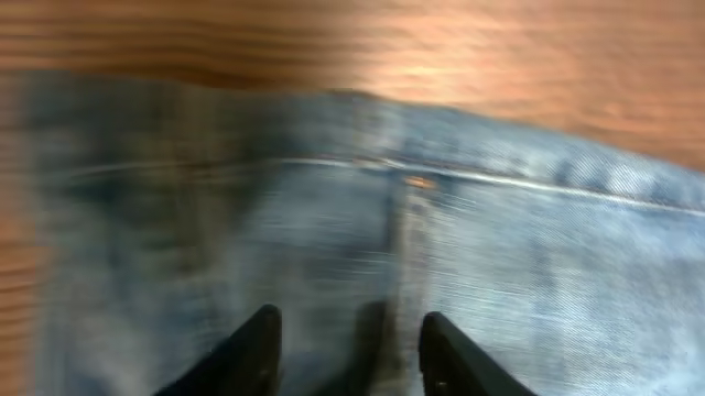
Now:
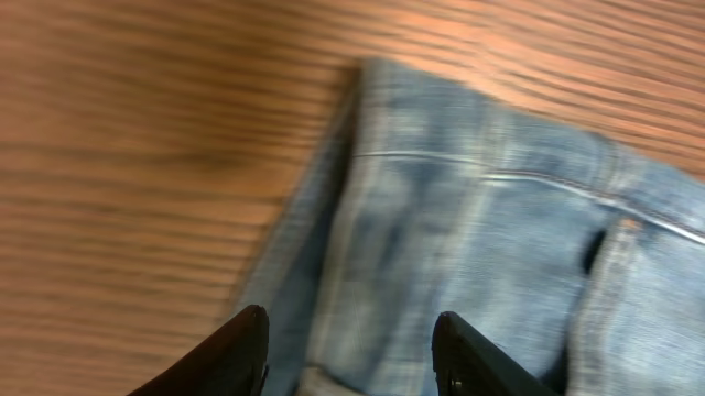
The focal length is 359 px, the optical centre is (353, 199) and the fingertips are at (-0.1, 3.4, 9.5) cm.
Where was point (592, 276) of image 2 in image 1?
[393, 250]
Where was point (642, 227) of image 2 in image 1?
[435, 183]
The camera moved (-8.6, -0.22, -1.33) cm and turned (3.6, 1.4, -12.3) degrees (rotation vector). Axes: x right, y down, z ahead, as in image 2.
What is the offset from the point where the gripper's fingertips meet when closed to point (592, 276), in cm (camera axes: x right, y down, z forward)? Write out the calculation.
Match in image 1: (393, 250)
Lens distortion: small
Without the rotation = (393, 250) rotated by (-3.6, -1.4, 12.3) degrees = (370, 279)
Disparity in x = 370 - 592 = -222 px
Pixels from centre = 370 - 353 = 17 px
Depth = (focal length * move right - pixels from centre * move ahead) / disparity = (359 * (-8.6) - 17 * (-1.33)) / (-222) = (-3087.4 - (-22.61)) / (-222) = -3064.79 / (-222) = 13.8 cm
Right of the camera = (x - centre x) * depth / focal length = (592 - 353) * 13.8 / 359 = 9.2 cm
Down from the camera = (y - centre y) * depth / focal length = (276 - 199) * 13.8 / 359 = 3.0 cm
From the fingertips = (right, down, depth) - fingertips = (9.2, 3.0, 13.8) - (-0.1, 3.4, 9.5) = (9.3, -0.4, 4.3) cm
Between the fingers? no
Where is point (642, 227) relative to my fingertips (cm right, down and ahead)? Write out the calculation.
Match in image 1: (435, 183)
Lens distortion: small
Without the rotation = (435, 183) rotated by (-3.6, -1.4, 12.3) degrees = (425, 222)
Disparity in x = 425 - 642 = -217 px
Pixels from centre = 425 - 353 = 72 px
Depth = (focal length * move right - pixels from centre * move ahead) / disparity = (359 * (-8.6) - 72 * (-1.33)) / (-217) = (-3087.4 - (-95.76)) / (-217) = -2991.64 / (-217) = 13.8 cm
Right of the camera: about 11.3 cm
Down from the camera: about 1.1 cm
From the fingertips = (right, down, depth) - fingertips = (11.3, 1.1, 13.8) - (-0.1, 3.4, 9.5) = (11.4, -2.3, 4.3) cm
Between the fingers? no
